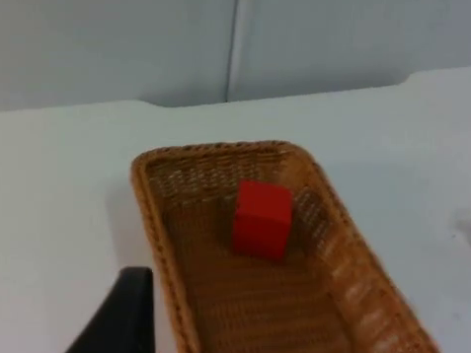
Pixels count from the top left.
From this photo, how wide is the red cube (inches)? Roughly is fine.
2 inches
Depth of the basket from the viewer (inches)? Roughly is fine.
21 inches
